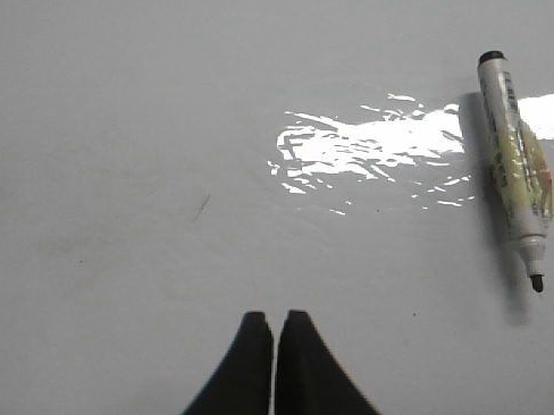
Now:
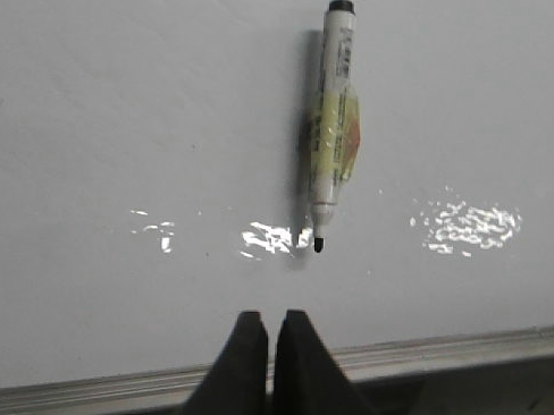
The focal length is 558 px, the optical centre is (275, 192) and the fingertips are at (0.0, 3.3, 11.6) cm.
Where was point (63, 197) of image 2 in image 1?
[266, 271]
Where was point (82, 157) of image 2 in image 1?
[279, 233]
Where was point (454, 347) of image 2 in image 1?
out of view
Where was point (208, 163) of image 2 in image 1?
[396, 225]
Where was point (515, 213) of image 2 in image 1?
out of view
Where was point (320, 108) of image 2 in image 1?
[497, 147]
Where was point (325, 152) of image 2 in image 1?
[515, 184]
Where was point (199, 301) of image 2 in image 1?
[415, 364]
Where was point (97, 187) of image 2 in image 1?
[295, 259]
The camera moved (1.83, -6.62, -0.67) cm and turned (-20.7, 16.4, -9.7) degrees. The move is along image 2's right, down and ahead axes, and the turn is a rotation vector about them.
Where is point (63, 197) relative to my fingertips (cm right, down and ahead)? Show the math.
Same point in image 1: (266, 271)
Lens distortion: small
Without the rotation = (266, 271) rotated by (20.7, -16.4, 9.7) degrees = (102, 48)
Parallax in y = 48 - 197 = -149 px
Pixels from centre = 48 - 192 = -144 px
Depth = (focal length · move down - pixels from centre · move ahead) / parallax = (558 · (-6.62) - (-144) · (-0.67)) / (-149) = (-3693.96 - 96.48) / (-149) = -3790.44 / (-149) = 25.4 cm
Right of the camera = (x - centre x) · depth / focal length = (63 - 275) · 25.4 / 558 = -9.7 cm
Down from the camera = (y - centre y) · depth / focal length = (197 - 192) · 25.4 / 558 = 0.2 cm
From the fingertips = (right, down, depth) - fingertips = (-9.7, 0.2, 25.4) - (0.0, 3.3, 11.6) = (-9.7, -3.1, 13.8) cm
Would closing now pinch that exact spot? no
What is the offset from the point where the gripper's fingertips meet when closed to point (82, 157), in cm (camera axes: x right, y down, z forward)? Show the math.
Same point in image 1: (279, 233)
Lens distortion: small
Without the rotation = (279, 233) rotated by (20.7, -16.4, 9.7) degrees = (121, 9)
Parallax in y = 9 - 157 = -148 px
Pixels from centre = 9 - 192 = -183 px
Depth = (focal length · move down - pixels from centre · move ahead) / parallax = (558 · (-6.62) - (-183) · (-0.67)) / (-148) = (-3693.96 - 122.61) / (-148) = -3816.57 / (-148) = 25.8 cm
Right of the camera = (x - centre x) · depth / focal length = (82 - 275) · 25.8 / 558 = -8.9 cm
Down from the camera = (y - centre y) · depth / focal length = (157 - 192) · 25.8 / 558 = -1.6 cm
From the fingertips = (right, down, depth) - fingertips = (-8.9, -1.6, 25.8) - (0.0, 3.3, 11.6) = (-8.9, -4.9, 14.2) cm
Would closing now pinch that exact spot? no
